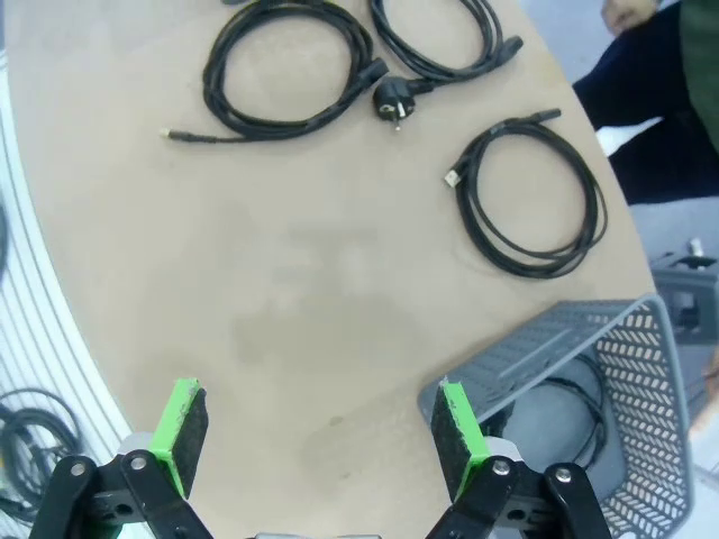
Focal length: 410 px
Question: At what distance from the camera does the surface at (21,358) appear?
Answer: 46.0 cm

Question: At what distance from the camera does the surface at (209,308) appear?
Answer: 35.5 cm

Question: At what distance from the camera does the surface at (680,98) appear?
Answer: 48.1 cm

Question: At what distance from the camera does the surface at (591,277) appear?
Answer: 40.3 cm

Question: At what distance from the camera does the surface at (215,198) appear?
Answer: 35.4 cm

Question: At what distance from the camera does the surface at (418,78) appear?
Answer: 37.6 cm

